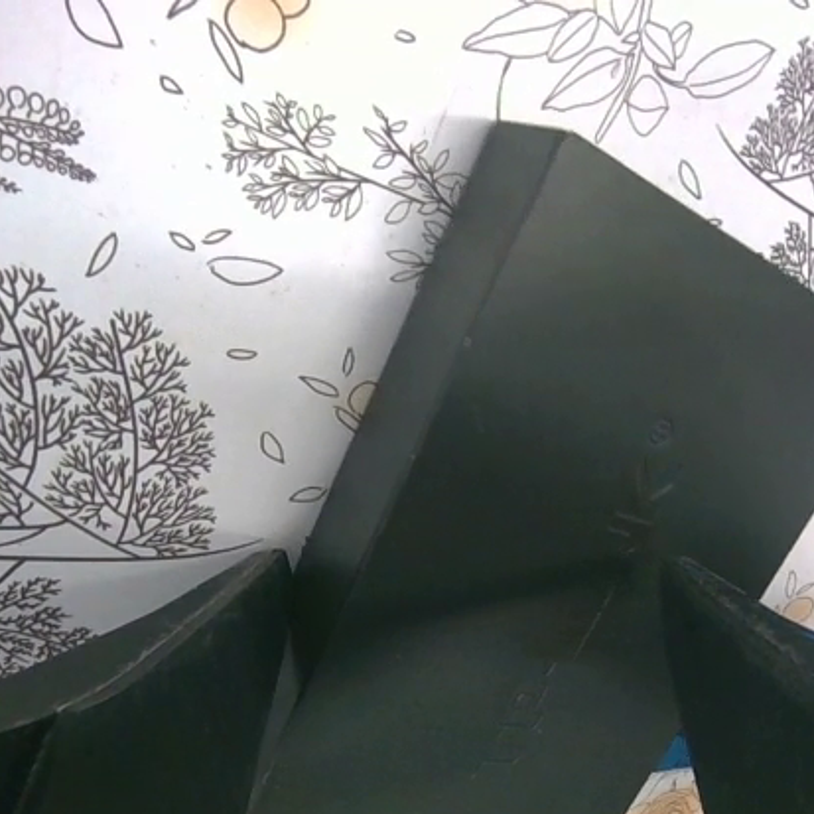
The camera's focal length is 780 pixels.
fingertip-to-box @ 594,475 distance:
30 mm
